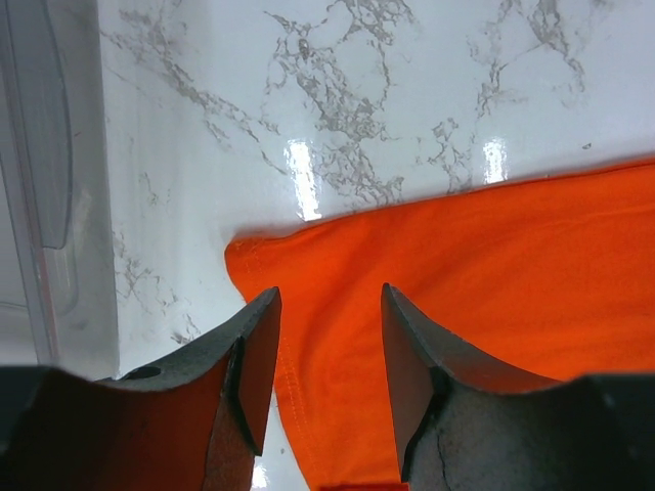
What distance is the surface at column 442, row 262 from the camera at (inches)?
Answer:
9
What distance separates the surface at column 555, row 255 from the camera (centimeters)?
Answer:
21
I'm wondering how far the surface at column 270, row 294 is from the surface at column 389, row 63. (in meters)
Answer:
0.13
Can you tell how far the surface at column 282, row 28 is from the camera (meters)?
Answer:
0.19
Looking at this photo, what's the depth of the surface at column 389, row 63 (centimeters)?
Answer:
19
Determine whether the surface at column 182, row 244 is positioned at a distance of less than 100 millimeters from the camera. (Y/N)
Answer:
N.
